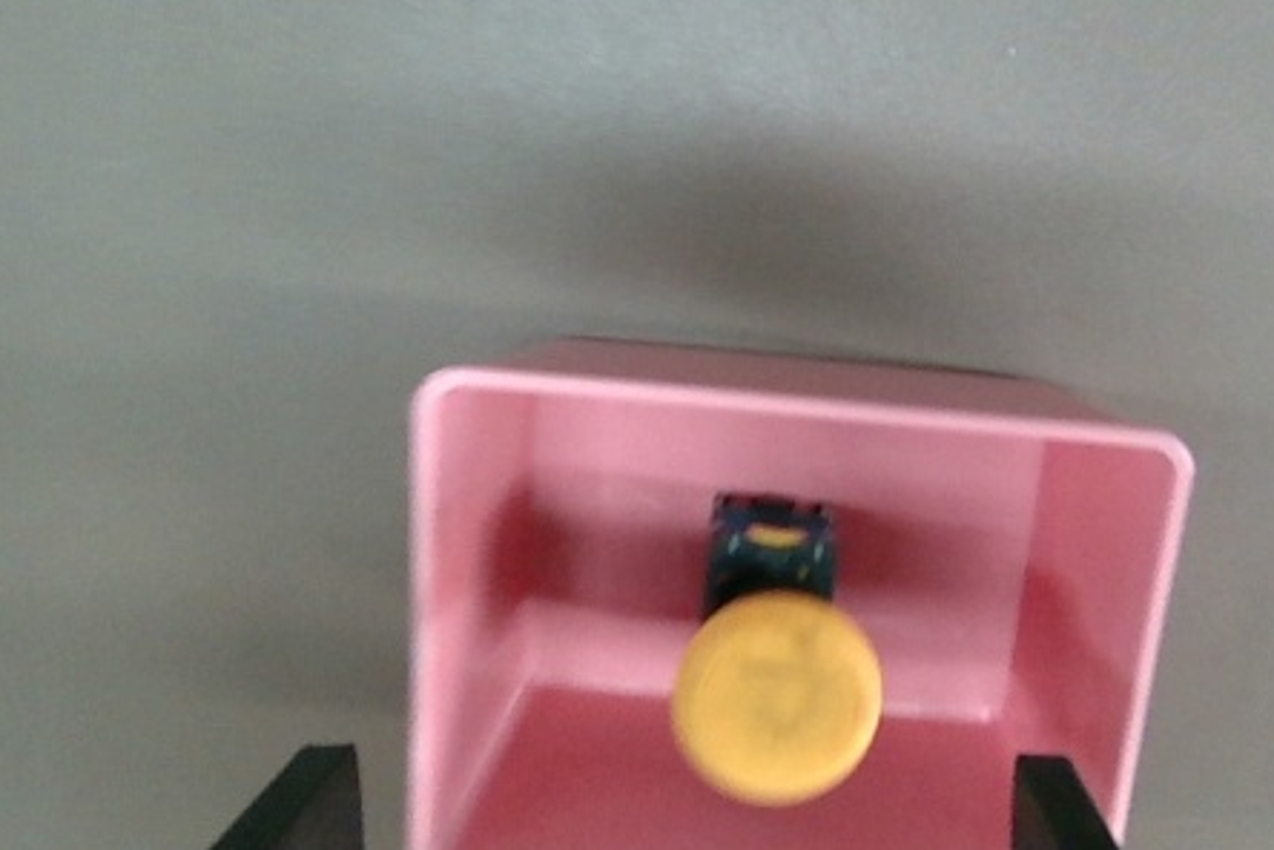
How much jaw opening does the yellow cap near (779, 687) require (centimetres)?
3.8 cm
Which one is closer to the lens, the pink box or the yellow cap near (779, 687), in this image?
The yellow cap
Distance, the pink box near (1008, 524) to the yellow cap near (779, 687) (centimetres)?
9.9 cm
